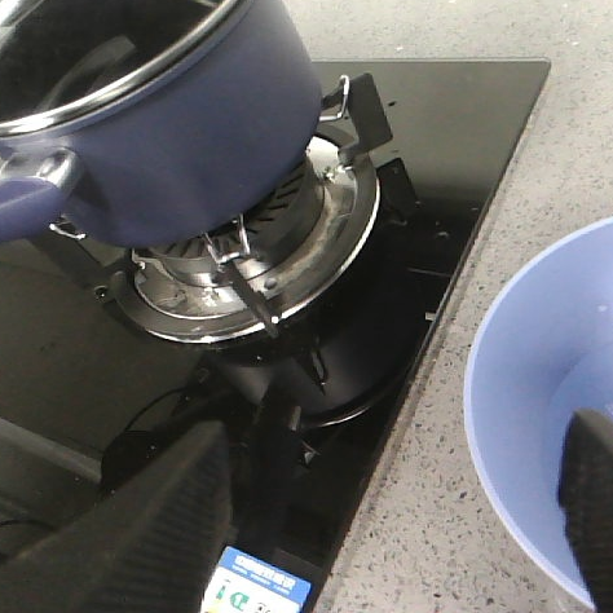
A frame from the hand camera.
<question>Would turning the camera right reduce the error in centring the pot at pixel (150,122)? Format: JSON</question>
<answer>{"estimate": "no"}</answer>
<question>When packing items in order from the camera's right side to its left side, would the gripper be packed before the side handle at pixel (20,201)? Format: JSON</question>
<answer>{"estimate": "yes"}</answer>
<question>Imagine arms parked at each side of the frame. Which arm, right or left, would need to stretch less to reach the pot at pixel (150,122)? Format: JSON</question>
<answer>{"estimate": "left"}</answer>
